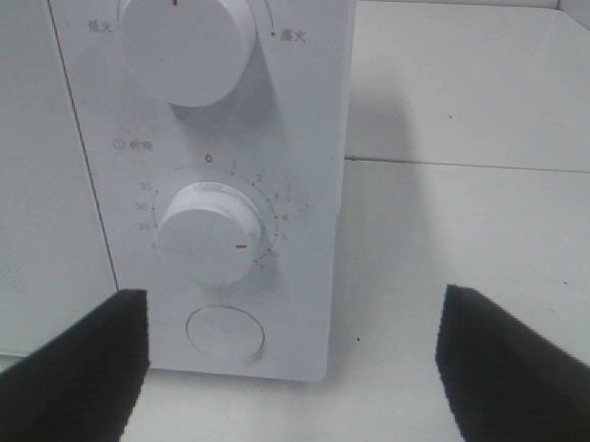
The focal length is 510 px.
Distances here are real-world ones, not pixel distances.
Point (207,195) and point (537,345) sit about 12 cm from each other.
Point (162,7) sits 14 cm from the camera.
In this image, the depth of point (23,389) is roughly 8 cm.
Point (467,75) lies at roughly 64 cm from the camera.
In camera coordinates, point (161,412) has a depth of 26 cm.
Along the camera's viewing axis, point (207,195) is 19 cm out.
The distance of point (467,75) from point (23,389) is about 65 cm.
